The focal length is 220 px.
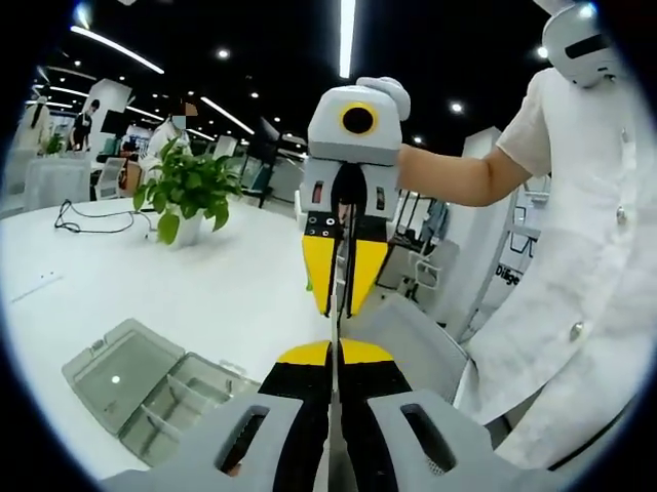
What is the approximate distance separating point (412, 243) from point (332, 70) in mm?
2948

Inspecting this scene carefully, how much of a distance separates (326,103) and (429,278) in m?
2.602

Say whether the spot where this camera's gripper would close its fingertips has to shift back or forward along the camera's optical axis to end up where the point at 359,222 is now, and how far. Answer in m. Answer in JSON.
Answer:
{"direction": "forward", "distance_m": 0.028}

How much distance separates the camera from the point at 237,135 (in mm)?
4472

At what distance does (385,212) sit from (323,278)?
0.066 metres

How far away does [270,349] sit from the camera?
322 mm

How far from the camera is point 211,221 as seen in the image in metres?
0.908

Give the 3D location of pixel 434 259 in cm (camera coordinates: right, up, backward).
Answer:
(127.7, -19.1, -251.1)

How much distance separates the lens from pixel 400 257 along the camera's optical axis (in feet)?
9.042

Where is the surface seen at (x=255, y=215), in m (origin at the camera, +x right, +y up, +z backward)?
(-0.543, 0.201, -1.427)

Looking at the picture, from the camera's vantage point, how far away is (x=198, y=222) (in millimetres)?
591

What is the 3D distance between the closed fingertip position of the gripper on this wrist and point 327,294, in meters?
0.031

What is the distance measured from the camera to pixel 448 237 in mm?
2466

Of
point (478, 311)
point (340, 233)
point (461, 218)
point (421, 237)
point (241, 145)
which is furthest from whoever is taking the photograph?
point (241, 145)

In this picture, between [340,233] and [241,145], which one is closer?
[340,233]

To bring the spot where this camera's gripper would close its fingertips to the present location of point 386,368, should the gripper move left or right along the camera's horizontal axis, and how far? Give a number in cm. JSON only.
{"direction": "right", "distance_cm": 1.8}

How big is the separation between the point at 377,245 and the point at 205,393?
0.265 meters

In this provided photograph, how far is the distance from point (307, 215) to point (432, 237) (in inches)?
110.01

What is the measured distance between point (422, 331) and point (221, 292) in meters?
0.403

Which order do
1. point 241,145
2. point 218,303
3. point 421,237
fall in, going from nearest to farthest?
point 218,303 → point 421,237 → point 241,145

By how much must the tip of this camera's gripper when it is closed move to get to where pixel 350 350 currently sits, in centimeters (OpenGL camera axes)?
(0.5, 0.8, 2.1)

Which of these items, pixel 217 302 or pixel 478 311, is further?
pixel 478 311

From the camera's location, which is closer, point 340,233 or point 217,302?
point 340,233

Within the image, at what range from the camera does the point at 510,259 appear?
1602 millimetres

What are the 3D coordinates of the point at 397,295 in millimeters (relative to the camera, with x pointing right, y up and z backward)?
(109, -86, -347)

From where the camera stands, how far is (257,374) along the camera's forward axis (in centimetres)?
25.6

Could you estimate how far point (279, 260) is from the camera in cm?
75.1
